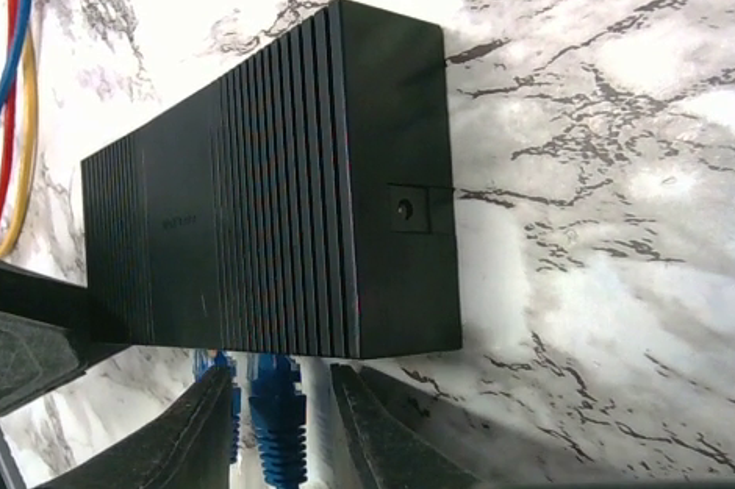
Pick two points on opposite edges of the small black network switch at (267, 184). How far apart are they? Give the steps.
Actual span ≈ 6.4 cm
Opposite edges: (259, 50), (277, 353)
Span in the image = √((277 − 259)² + (353 − 50)²) = 304 px
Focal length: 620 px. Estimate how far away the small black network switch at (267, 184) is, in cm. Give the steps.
Distance from the camera = focal length × actual span ÷ span in the image = 620 × 6.4 ÷ 304 = 13.1 cm
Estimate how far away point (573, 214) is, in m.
0.10
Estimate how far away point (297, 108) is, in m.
0.12
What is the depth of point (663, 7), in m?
0.09
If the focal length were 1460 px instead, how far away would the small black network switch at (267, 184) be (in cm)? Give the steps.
Distance from the camera = focal length × actual span ÷ span in the image = 1460 × 6.4 ÷ 304 = 30.7 cm
